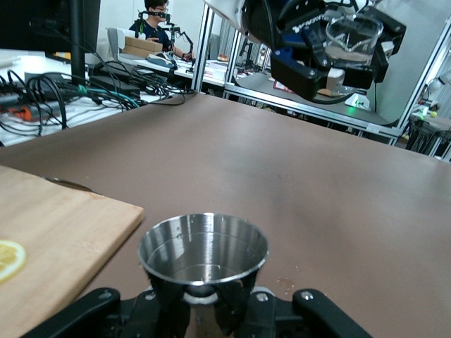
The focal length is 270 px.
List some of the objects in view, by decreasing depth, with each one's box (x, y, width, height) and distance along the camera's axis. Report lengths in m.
cardboard box: [122, 37, 40, 21], 2.308 m
black monitor: [0, 0, 100, 84], 0.790 m
wooden cutting board: [0, 166, 143, 171], 0.299 m
lemon slice: [0, 240, 26, 44], 0.256 m

